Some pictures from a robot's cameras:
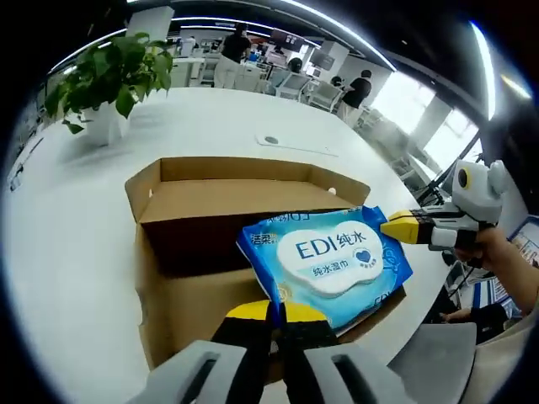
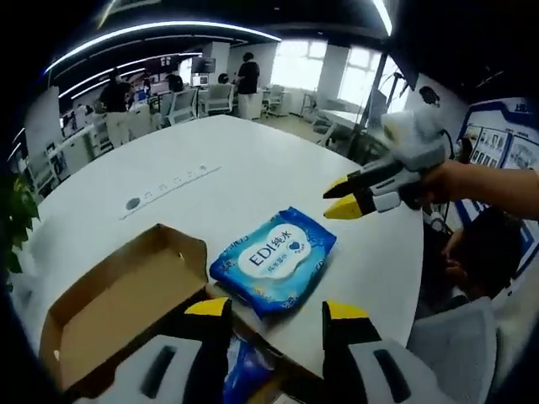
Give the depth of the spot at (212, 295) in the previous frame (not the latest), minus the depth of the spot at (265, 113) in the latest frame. -356.1 cm
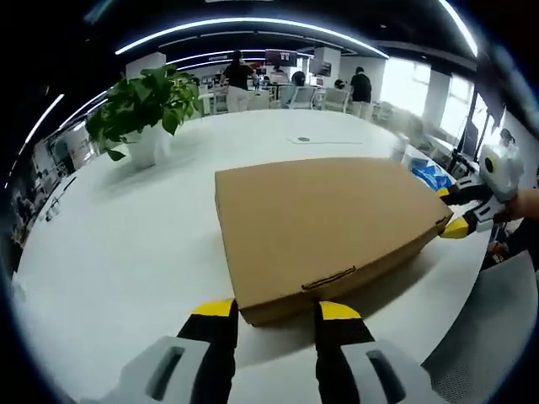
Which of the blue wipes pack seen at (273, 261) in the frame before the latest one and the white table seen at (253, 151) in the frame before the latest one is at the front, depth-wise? the blue wipes pack
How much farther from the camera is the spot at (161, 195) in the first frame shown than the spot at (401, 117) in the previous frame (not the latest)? 4.9 cm
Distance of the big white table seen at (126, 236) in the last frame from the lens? about 23.0 cm
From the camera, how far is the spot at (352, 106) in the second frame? about 324.7 cm
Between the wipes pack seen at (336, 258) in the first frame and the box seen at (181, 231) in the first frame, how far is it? about 14.9 cm
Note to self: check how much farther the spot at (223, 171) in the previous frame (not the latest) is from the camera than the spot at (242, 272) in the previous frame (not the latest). about 22.9 cm
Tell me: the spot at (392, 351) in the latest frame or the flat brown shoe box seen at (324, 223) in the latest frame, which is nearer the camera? the spot at (392, 351) in the latest frame
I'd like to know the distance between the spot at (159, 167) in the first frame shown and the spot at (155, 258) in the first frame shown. about 15.4 cm
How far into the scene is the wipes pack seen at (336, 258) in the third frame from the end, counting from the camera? about 14.7 cm
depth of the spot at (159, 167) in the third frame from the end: about 22.9 cm
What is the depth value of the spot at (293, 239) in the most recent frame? about 12.3 cm
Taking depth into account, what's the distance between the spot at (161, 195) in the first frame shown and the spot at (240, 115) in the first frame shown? about 46.6 cm
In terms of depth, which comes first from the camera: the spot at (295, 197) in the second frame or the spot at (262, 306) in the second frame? the spot at (262, 306) in the second frame
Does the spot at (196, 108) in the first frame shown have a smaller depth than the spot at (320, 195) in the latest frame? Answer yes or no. no
